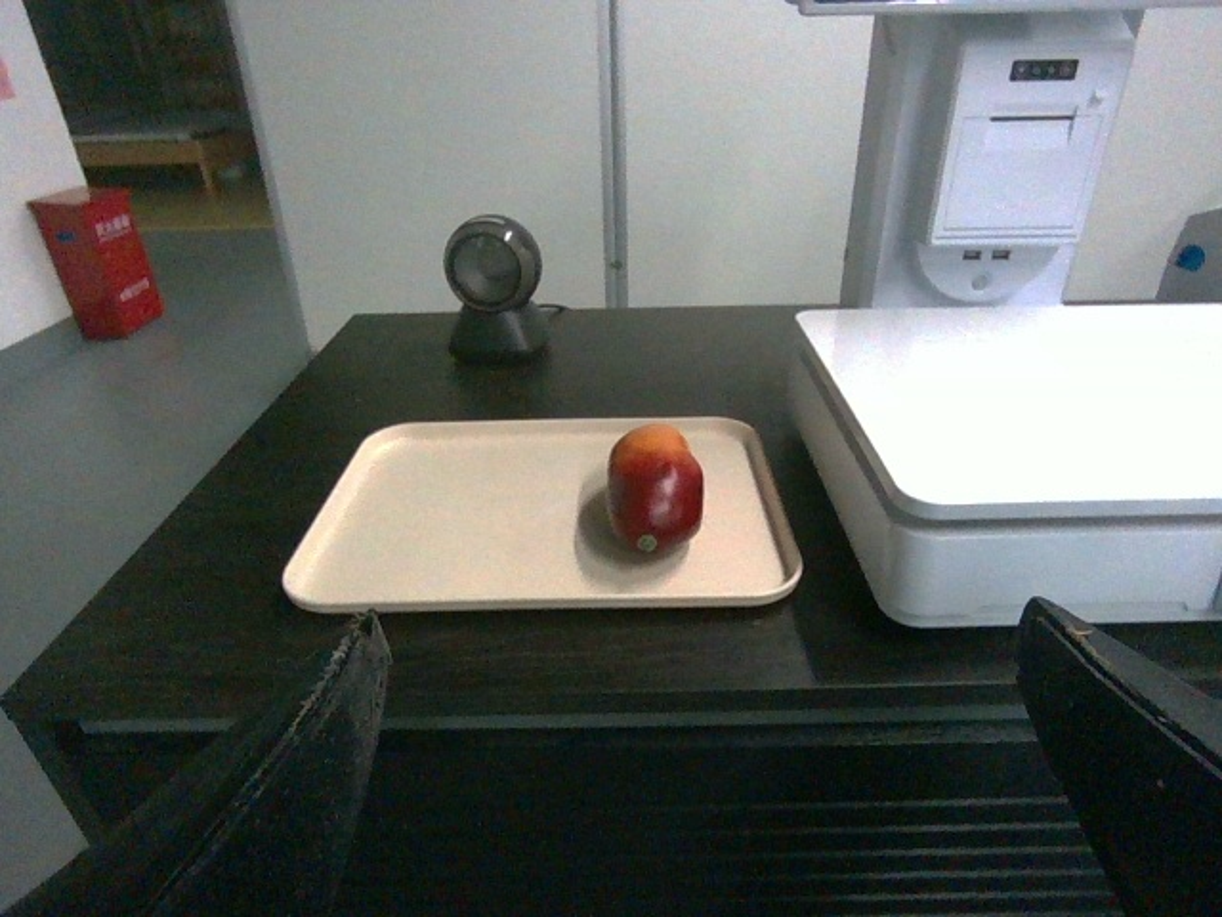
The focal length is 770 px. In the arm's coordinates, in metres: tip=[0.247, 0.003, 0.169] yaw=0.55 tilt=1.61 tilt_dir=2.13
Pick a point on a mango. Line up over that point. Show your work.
Mango: at (655, 486)
Spot straight below the gripper: below the picture
Gap right in the picture: about 0.005 m
Gap up in the picture: about 0.312 m
Picture right, in the arm's axes = (cos(yaw), sin(yaw)) = (cos(0.55), sin(0.55)) = (0.853, 0.523)
Picture up, in the arm's axes = (-sin(yaw), cos(yaw)) = (-0.523, 0.853)
Move = gap right * picture right + gap up * picture up = 0.005 * (0.853, 0.523) + 0.312 * (-0.523, 0.853) = (-0.159, 0.269) m
Target = tip + move = (0.247, 0.003) + (-0.159, 0.269) = (0.088, 0.272) m
Length of the move = sqrt((-0.159)^2 + 0.269^2) = 0.312 m
Lined up to begin with (within 0.02 m)? 0.312 >= 0.02, so no
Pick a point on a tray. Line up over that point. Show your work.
Tray: at (440, 528)
Spot straight below the gripper: below the picture
Gap right in the picture: about -0.134 m
Gap up in the picture: about 0.351 m
Picture right, in the arm's axes = (cos(yaw), sin(yaw)) = (cos(0.55), sin(0.55)) = (0.853, 0.523)
Picture up, in the arm's axes = (-sin(yaw), cos(yaw)) = (-0.523, 0.853)
Move = gap right * picture right + gap up * picture up = -0.134 * (0.853, 0.523) + 0.351 * (-0.523, 0.853) = (-0.298, 0.229) m
Target = tip + move = (0.247, 0.003) + (-0.298, 0.229) = (-0.051, 0.232) m
Length of the move = sqrt((-0.298)^2 + 0.229^2) = 0.376 m
Lined up to begin with (within 0.02 m)? 0.376 >= 0.02, so no
